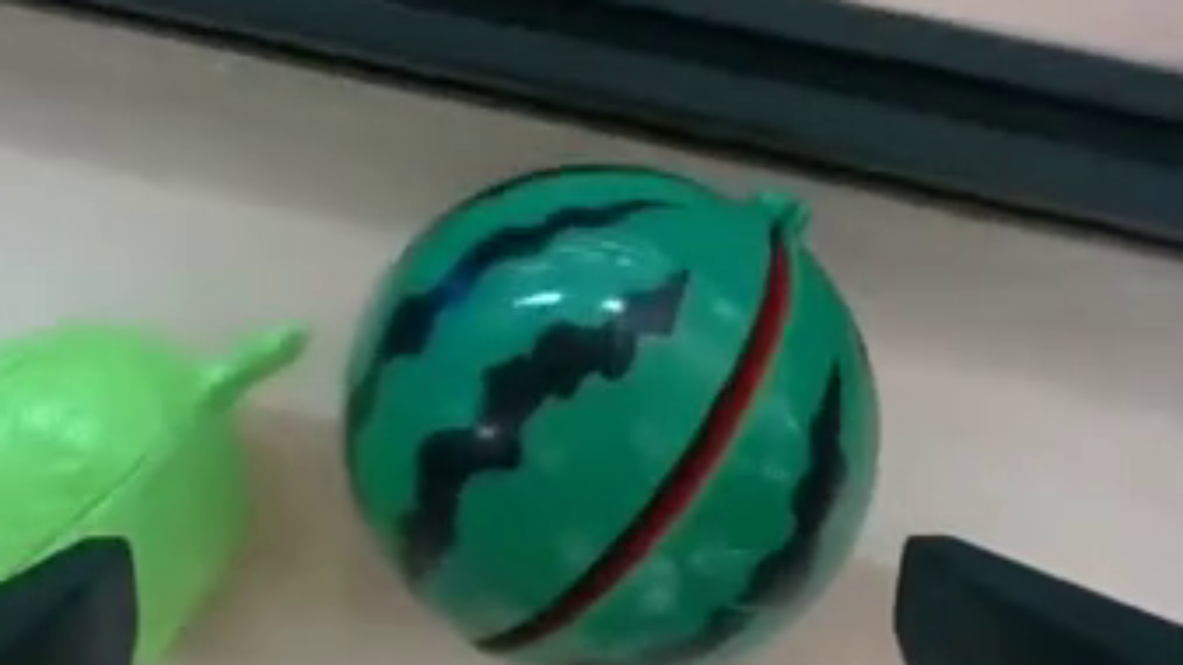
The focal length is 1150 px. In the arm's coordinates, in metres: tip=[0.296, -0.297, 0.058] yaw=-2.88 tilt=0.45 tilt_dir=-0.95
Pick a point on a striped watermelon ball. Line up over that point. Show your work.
Striped watermelon ball: pixel (614, 421)
Where the gripper would land: (565, 569)
Gap right in the picture ≈ 0.006 m
Gap up in the picture ≈ 0.016 m
Picture right, in the arm's axes = (cos(yaw), sin(yaw)) = (cos(-2.88), sin(-2.88)) = (-0.966, -0.259)
Picture up, in the arm's axes = (-sin(yaw), cos(yaw)) = (0.259, -0.966)
Move = gap right × picture right + gap up × picture up = 0.006 × (-0.966, -0.259) + 0.016 × (0.259, -0.966) = (-0.002, -0.017) m
Target = tip + move = (0.296, -0.297) + (-0.002, -0.017) = (0.294, -0.314) m
Length of the move = √((-0.002)² + (-0.017)²) = 0.017 m
Lined up already (within 0.02 m)? 0.017 < 0.02, so yes
